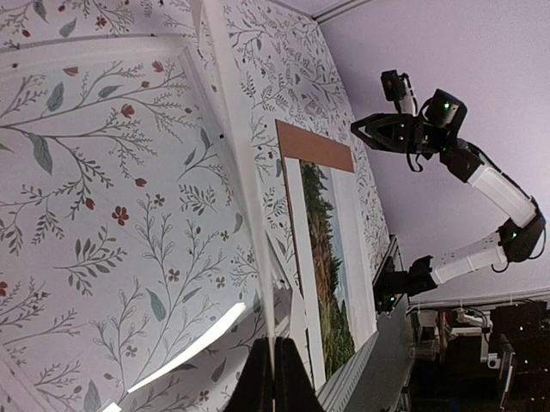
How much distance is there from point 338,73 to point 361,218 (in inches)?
17.64

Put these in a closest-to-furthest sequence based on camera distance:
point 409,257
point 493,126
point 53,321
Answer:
point 53,321, point 493,126, point 409,257

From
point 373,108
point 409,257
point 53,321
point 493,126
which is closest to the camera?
point 53,321

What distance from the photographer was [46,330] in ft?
0.544

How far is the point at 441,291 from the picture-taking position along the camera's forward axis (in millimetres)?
859

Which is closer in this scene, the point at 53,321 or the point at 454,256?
the point at 53,321

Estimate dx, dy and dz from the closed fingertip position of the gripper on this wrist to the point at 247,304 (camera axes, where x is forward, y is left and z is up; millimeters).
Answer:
(250, 30, -74)

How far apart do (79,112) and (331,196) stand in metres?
0.458

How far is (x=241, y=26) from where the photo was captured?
0.440 m

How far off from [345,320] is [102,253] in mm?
466

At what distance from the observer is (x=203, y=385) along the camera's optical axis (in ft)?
0.877

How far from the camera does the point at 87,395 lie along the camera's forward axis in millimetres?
174

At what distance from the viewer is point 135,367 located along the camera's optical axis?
0.712 feet

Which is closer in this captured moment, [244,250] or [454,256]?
[244,250]

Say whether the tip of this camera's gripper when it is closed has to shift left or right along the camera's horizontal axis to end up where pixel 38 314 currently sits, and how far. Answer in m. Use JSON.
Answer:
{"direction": "left", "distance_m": 0.180}

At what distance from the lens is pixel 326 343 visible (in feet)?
1.533

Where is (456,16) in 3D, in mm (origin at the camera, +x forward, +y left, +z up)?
(573, -498, 501)

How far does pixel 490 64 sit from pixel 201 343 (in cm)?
88.5

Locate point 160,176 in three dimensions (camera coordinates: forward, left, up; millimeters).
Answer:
(282, 113, 26)

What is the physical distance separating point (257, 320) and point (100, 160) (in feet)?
0.860

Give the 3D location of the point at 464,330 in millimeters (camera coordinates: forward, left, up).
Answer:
(1224, -1020, -681)

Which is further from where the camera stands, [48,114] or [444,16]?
[444,16]

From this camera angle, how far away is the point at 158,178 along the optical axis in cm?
27.9

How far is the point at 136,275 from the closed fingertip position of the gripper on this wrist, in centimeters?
19.4

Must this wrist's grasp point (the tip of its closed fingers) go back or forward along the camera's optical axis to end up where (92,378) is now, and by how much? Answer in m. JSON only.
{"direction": "forward", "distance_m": 0.089}

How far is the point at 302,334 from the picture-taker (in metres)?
0.418

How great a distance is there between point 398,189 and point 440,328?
2.042 ft
